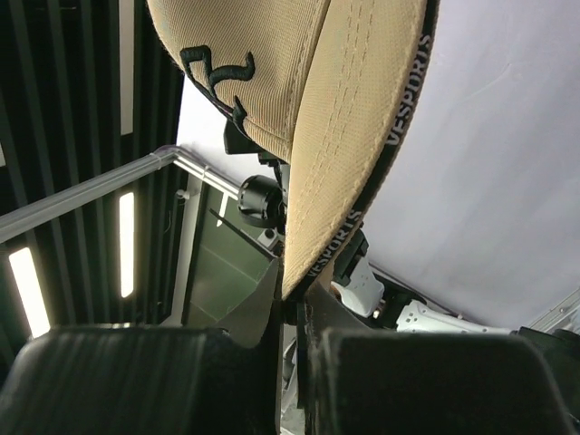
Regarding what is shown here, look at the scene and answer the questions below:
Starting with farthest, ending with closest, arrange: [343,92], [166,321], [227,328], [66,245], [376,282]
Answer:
1. [166,321]
2. [66,245]
3. [376,282]
4. [343,92]
5. [227,328]

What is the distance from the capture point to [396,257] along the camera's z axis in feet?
2.553

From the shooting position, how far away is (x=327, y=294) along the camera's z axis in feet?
0.327

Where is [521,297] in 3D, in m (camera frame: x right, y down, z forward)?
(0.441, 0.147, 0.678)

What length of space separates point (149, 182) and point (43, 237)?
84.2 cm

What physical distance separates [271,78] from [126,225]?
2.849 m

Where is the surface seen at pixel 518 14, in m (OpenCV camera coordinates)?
(0.312, -0.286, 0.484)

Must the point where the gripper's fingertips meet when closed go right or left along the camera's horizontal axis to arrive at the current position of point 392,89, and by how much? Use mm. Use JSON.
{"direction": "right", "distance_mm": 23}

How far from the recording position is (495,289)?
2.288ft

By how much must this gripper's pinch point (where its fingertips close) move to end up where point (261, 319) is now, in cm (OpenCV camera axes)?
(-0.7, 0.4, -6.7)

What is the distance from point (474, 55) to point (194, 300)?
159.08 inches

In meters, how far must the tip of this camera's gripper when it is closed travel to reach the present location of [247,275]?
3.398

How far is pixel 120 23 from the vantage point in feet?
6.093

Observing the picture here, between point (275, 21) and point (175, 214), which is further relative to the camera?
point (175, 214)

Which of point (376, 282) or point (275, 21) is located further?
point (376, 282)

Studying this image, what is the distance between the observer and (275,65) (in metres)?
0.154

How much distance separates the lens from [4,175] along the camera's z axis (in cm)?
172.5

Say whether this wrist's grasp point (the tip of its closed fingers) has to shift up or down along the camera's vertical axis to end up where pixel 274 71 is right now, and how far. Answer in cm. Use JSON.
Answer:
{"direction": "up", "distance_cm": 8.4}

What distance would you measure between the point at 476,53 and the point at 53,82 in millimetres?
1947

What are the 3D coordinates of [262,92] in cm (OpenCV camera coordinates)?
(-1.4, -5.8, 16.1)

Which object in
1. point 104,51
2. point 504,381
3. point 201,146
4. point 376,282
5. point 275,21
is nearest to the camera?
point 504,381

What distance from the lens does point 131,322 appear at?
3.542 metres

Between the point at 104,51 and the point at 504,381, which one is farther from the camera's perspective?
the point at 104,51

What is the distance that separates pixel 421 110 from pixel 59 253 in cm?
242.0

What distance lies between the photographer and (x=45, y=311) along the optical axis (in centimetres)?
237.3

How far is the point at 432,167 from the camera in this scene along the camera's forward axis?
0.646m

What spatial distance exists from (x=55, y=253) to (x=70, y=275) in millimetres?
302
